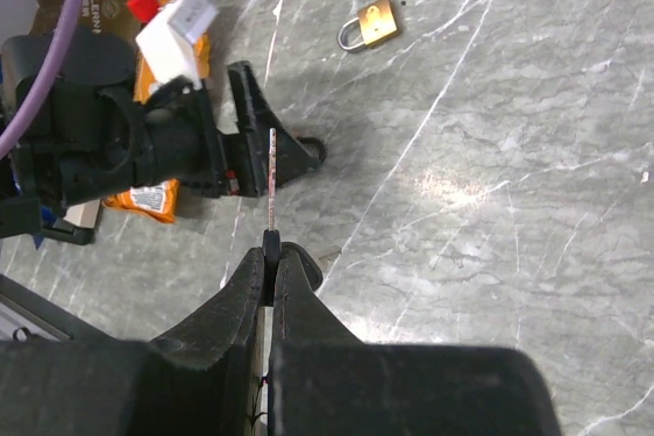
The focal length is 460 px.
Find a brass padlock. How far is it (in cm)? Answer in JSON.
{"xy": [376, 19], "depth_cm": 41.2}
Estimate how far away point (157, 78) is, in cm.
36.7
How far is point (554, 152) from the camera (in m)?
0.33
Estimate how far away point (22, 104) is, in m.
0.24
